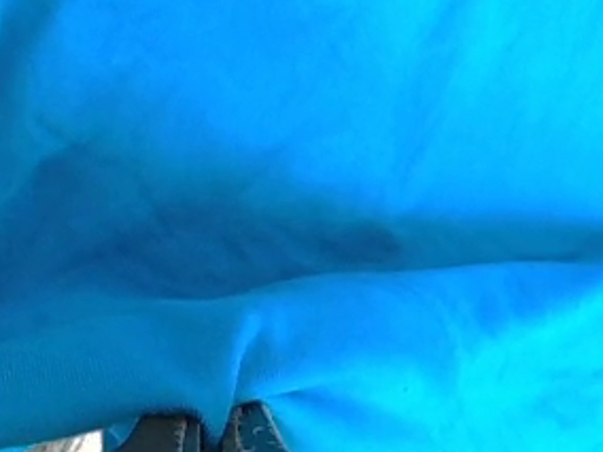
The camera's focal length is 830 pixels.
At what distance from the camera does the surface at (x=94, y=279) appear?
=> Maybe 8.2 in.
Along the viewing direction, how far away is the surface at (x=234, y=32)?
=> The camera is 8.5 in from the surface at (x=234, y=32).
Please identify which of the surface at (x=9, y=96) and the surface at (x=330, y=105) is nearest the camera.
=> Looks like the surface at (x=9, y=96).
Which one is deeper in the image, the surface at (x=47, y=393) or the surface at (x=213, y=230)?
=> Farther: the surface at (x=213, y=230)
